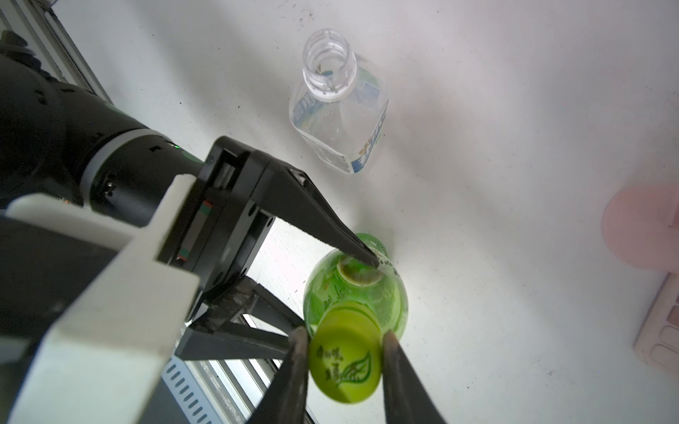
Question: So how far away from us is the yellow-green cap in this picture in inches? Roughly is fine.
Answer: 3 in

